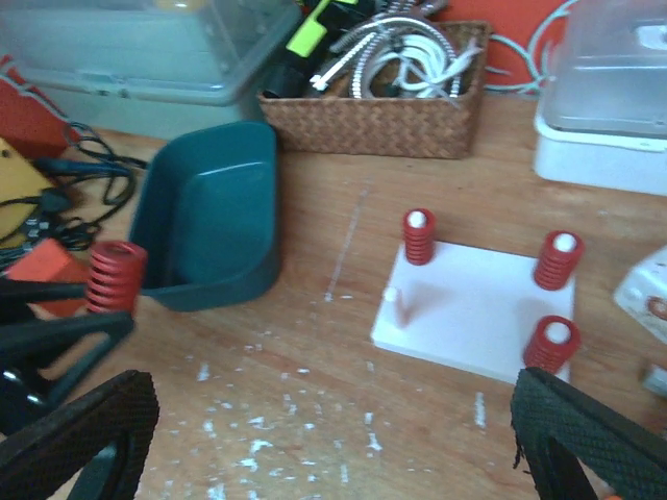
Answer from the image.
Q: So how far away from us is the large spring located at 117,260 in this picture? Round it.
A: 23 centimeters
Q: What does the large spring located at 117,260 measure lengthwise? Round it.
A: 4 centimeters
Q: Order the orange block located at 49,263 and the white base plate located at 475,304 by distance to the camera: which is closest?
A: the white base plate
